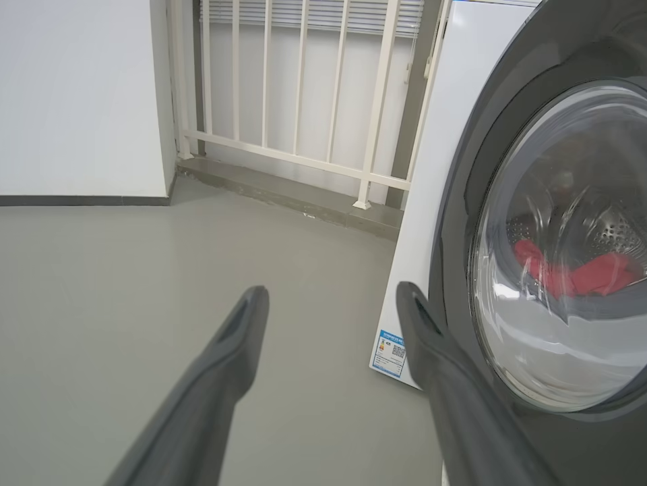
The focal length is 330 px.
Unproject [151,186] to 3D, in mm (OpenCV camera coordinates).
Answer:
(-684, -225, 1333)

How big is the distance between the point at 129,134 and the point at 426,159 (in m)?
1.211

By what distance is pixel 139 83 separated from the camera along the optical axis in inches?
47.56

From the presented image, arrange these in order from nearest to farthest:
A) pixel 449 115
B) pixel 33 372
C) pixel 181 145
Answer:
pixel 449 115 < pixel 33 372 < pixel 181 145

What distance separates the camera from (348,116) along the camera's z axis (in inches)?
46.54

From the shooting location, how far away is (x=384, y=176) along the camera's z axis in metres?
1.199

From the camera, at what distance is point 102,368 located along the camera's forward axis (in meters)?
0.640

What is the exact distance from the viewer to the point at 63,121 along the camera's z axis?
1.185m

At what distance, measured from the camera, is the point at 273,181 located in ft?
4.835

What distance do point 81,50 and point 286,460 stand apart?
1.397 m

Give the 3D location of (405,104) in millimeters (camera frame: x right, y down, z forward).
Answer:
(270, -459, 1065)

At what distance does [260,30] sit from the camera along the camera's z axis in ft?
3.956

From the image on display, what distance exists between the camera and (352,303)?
91.3 centimetres

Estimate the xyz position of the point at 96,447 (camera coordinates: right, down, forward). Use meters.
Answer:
(-0.343, 0.309, 0.506)

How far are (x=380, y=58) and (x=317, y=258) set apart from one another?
0.673 m

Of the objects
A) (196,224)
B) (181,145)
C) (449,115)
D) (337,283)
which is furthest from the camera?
(181,145)

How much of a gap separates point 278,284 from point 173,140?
3.166 feet

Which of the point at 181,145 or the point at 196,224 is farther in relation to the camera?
the point at 181,145

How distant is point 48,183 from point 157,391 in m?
1.084

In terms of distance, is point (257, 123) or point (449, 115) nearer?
point (449, 115)

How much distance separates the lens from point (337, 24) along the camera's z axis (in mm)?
1062

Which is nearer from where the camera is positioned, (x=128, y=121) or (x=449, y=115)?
(x=449, y=115)

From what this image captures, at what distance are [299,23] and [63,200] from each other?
109.1 centimetres
